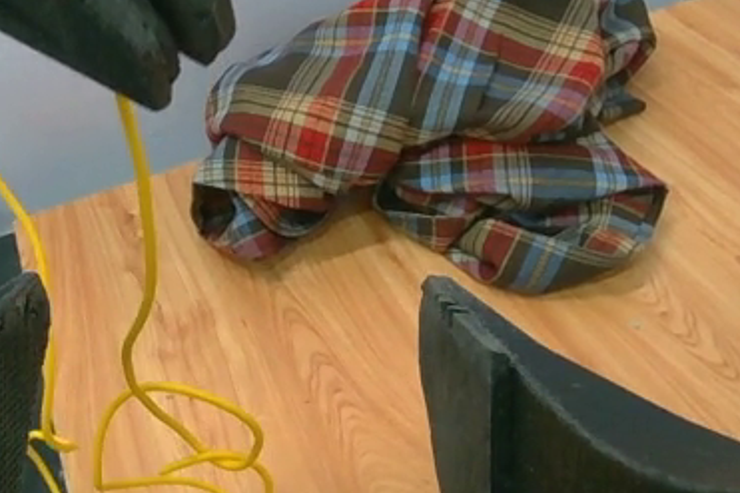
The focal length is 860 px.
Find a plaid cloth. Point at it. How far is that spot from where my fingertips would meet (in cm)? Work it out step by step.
Where the fingertips would meet: pixel (235, 298), depth ≈ 14.9 cm
Plaid cloth: pixel (437, 98), depth ≈ 56.2 cm
Ahead = object depth - fingertip depth = 56.2 - 14.9 = 41.3 cm
Right of the fingertips ≈ 11.6 cm
Down from the fingertips ≈ -7.6 cm
Straight-line distance = √(ahead² + right² + down²) = √(41.3² + 11.6² + (-7.6)²) = 43.6 cm
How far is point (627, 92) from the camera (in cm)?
67.8
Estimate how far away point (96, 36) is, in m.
0.10
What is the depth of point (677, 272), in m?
0.56
